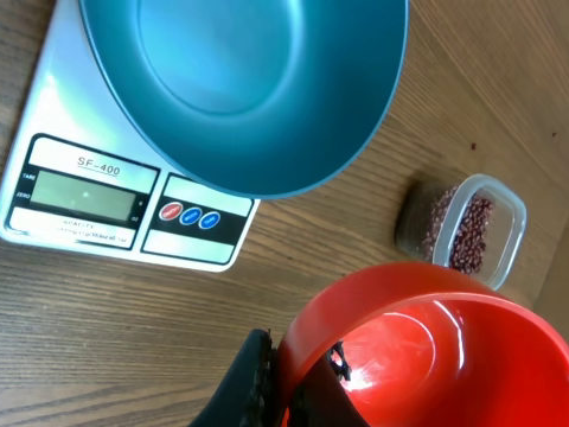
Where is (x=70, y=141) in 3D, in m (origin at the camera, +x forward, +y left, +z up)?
(0.205, 0.114, 0.038)

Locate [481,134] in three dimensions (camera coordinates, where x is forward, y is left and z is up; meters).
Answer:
(0.491, -0.254, 0.102)

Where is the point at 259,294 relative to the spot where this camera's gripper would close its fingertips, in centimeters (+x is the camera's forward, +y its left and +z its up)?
(24.0, 2.2, -3.7)

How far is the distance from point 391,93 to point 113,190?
0.171 m

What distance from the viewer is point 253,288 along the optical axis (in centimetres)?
33.0

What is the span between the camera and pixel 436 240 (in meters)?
0.365

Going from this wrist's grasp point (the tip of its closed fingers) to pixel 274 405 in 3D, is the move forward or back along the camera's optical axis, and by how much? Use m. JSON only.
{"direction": "back", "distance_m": 0.021}

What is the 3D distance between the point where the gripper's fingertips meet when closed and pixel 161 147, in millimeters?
102

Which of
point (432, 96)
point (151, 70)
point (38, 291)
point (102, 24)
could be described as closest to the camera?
point (102, 24)

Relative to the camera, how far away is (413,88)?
0.390m

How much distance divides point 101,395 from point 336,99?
260mm

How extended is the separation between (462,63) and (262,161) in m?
0.330

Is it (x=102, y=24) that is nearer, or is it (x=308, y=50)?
(x=102, y=24)

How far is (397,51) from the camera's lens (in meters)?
0.218

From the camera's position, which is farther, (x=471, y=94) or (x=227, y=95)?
(x=471, y=94)

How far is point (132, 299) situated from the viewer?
269 mm

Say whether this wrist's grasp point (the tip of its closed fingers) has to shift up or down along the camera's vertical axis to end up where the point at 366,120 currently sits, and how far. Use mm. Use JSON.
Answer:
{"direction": "up", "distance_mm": 88}

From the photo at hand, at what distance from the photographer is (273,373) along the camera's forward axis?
0.263ft

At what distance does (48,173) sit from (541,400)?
23.1 centimetres

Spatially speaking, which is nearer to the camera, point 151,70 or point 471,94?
point 151,70

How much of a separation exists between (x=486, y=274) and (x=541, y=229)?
12.76 inches

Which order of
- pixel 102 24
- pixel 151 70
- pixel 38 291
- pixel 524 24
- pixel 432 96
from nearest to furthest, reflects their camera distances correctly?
pixel 102 24 → pixel 151 70 → pixel 38 291 → pixel 432 96 → pixel 524 24

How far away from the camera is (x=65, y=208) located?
215 millimetres

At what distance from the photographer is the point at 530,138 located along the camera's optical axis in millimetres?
578

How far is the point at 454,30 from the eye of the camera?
408 mm

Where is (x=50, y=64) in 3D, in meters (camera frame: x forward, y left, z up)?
(0.191, 0.117, 0.074)

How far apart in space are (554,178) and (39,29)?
0.769 metres
